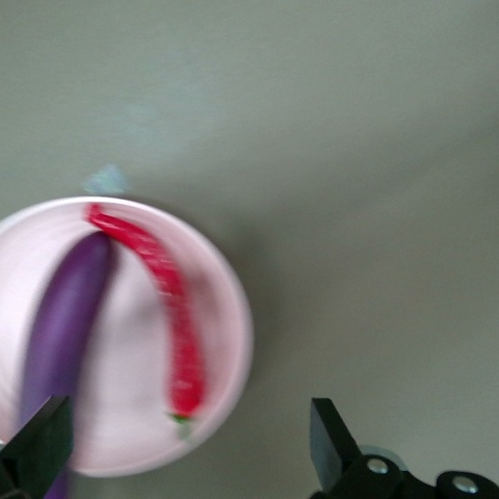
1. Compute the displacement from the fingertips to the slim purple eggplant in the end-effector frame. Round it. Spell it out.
left by eight centimetres, then up by two centimetres, then forward by nine centimetres
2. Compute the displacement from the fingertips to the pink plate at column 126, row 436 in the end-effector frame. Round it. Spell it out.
left by six centimetres, then down by eight centimetres, then forward by thirteen centimetres
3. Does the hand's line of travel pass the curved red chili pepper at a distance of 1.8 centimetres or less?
no
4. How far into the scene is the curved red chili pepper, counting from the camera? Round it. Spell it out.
twenty-seven centimetres
